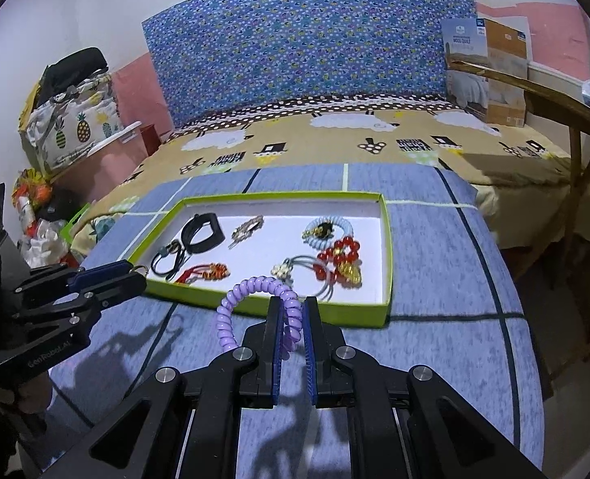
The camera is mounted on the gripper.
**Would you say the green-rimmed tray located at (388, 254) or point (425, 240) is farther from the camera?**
point (425, 240)

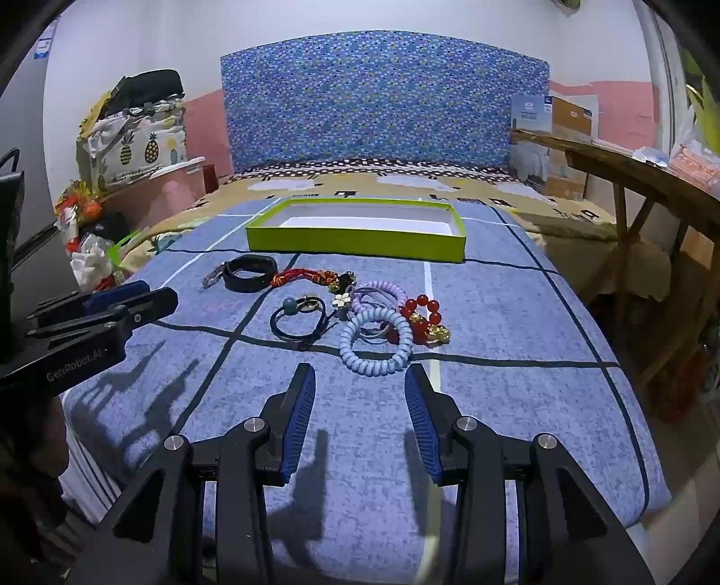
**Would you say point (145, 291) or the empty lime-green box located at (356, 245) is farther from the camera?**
the empty lime-green box located at (356, 245)

